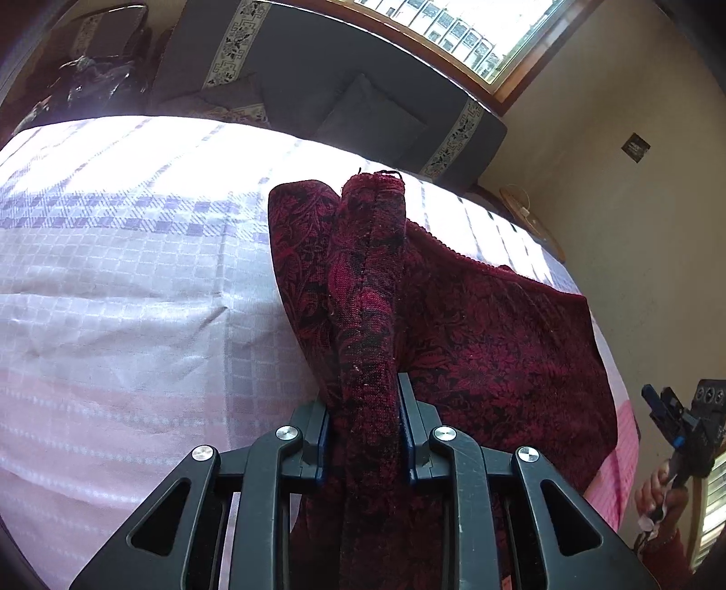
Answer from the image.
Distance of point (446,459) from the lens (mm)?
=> Maybe 71 millimeters.
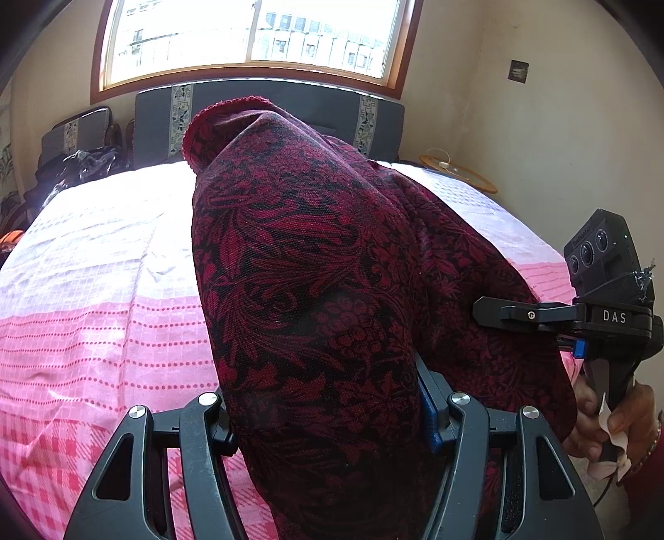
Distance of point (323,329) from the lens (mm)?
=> Maybe 80 millimeters.
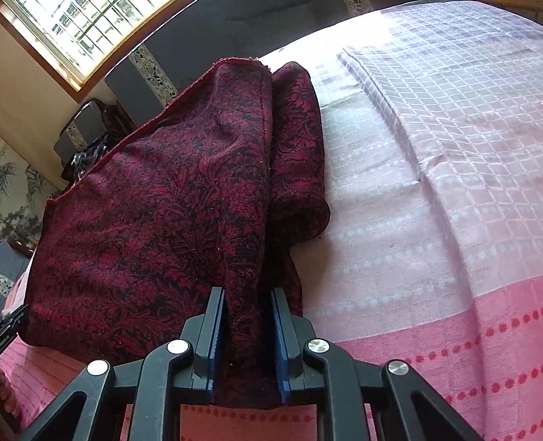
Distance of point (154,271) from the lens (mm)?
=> Maybe 152 millimeters.
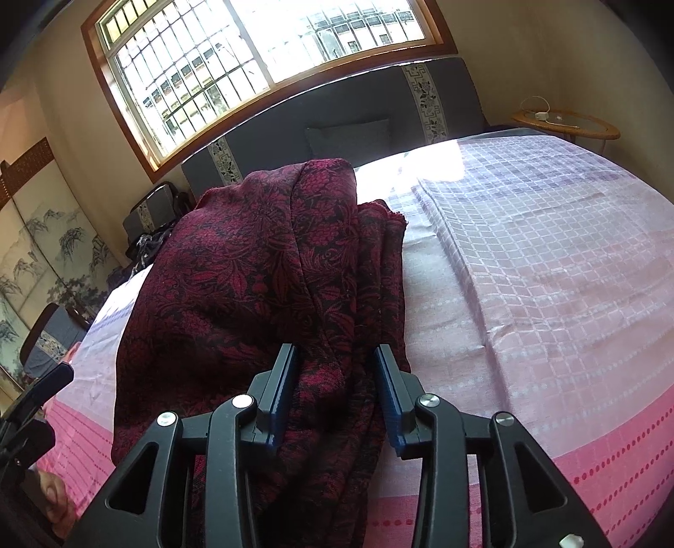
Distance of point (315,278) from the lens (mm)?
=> Maybe 140 millimeters.
